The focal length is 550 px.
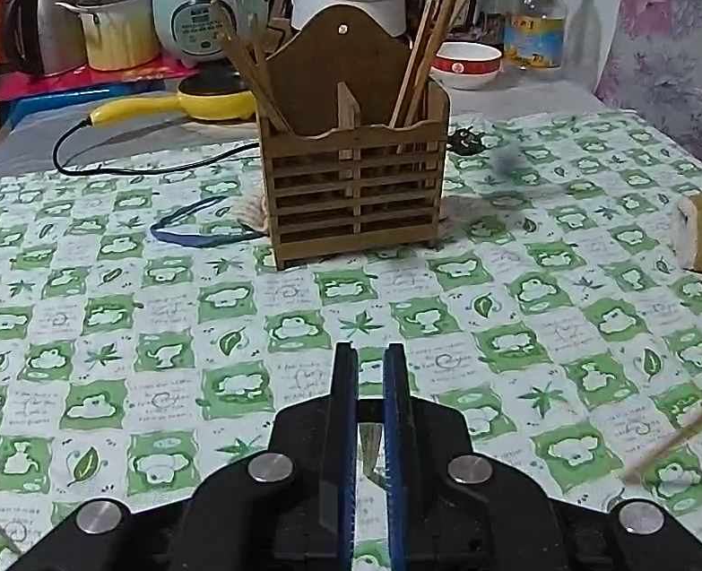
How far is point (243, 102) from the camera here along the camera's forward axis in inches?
27.93

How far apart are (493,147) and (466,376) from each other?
362mm

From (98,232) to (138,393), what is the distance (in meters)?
0.223

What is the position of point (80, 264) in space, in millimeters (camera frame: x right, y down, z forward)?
(-236, -13, 441)

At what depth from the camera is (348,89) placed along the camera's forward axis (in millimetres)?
405

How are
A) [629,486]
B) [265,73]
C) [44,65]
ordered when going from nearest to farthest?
[629,486]
[265,73]
[44,65]

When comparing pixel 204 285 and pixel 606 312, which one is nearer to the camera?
pixel 606 312

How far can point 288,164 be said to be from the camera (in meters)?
0.396

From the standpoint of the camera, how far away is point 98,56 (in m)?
0.916

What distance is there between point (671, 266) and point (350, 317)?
0.954ft

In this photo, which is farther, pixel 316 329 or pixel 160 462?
pixel 316 329

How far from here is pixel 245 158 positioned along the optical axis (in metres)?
0.604

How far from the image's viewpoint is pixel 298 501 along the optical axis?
0.080 m

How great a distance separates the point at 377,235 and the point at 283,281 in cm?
8.6

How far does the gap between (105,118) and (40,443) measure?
51.4 centimetres

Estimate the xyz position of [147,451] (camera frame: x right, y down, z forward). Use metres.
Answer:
(-0.118, 0.099, 0.298)

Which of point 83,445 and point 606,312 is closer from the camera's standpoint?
point 83,445

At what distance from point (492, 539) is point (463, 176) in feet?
1.743

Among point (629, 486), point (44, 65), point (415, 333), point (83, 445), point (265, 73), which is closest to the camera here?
point (629, 486)

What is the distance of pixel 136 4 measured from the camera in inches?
33.79

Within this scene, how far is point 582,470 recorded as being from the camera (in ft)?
0.933

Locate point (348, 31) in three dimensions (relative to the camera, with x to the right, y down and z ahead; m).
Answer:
(-0.003, -0.196, 0.397)

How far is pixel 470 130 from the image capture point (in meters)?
0.614
